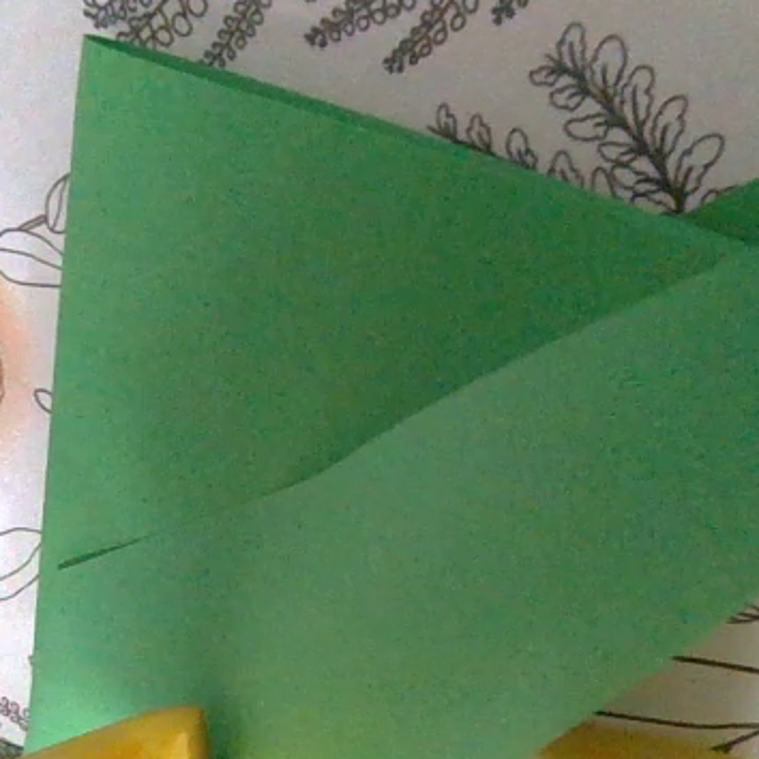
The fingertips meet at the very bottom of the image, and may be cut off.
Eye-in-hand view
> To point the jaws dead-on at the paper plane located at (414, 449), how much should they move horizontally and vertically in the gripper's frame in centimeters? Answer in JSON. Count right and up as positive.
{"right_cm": 0.4, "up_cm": 3.8}
